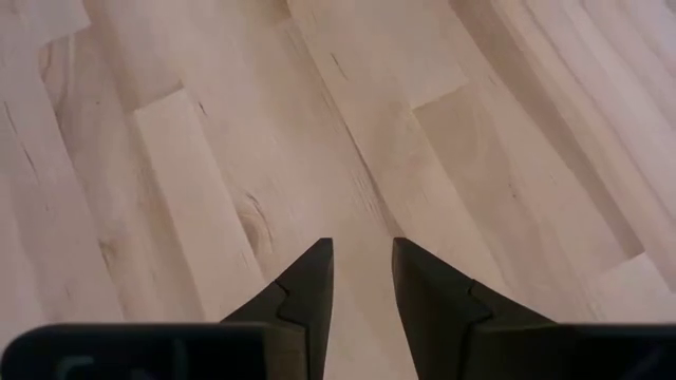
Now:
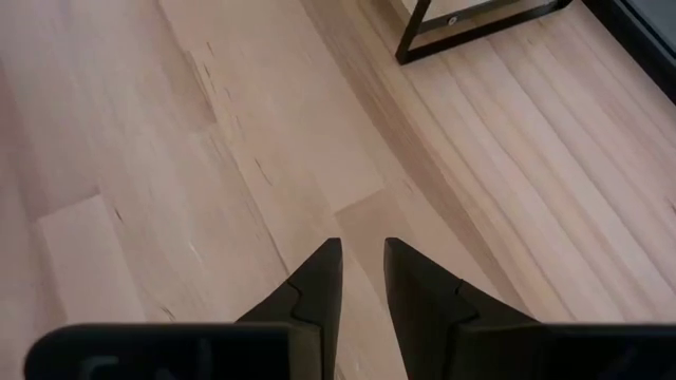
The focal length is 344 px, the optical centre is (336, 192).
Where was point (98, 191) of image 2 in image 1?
[183, 86]
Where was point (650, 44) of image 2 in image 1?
out of view
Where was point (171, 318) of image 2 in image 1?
[256, 204]
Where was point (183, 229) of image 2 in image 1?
[263, 122]
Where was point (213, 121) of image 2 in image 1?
[288, 15]
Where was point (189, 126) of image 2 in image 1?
[264, 20]
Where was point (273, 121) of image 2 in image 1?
[348, 14]
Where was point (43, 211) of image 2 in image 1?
[136, 104]
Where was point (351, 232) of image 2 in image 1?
[430, 129]
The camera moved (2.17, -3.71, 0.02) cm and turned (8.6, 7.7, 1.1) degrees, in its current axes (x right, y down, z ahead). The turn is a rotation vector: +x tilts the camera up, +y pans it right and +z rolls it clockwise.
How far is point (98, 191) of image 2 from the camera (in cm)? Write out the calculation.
Match in image 1: (183, 86)
Lens distortion: small
With the camera's turn undone = (183, 86) rotated by (-8.6, -7.7, -1.1) degrees = (129, 138)
Disparity in y = 138 - 191 = -53 px
Pixels from centre = 138 - 192 = -54 px
Depth = (focal length * move down - pixels from centre * move ahead) / disparity = (344 * (-3.71) - (-54) * 0.02) / (-53) = (-1276.24 - (-1.08)) / (-53) = -1275.16 / (-53) = 24.1 cm
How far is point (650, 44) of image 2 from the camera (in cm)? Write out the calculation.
Match in image 1: out of view, so can't triangulate
Depth by eye: about 32.8 cm
